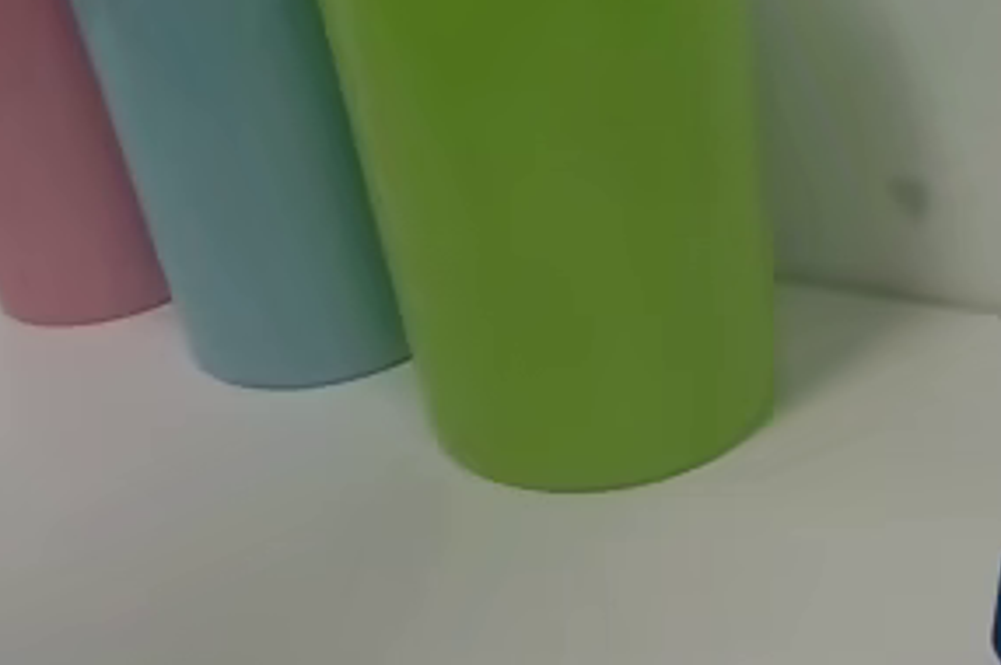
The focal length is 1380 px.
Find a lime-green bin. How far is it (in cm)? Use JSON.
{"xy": [547, 89], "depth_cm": 44.8}
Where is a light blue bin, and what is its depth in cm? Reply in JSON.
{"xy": [211, 50], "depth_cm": 56.2}
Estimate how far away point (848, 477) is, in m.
0.500
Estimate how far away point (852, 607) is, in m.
0.441
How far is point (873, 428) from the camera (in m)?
0.524
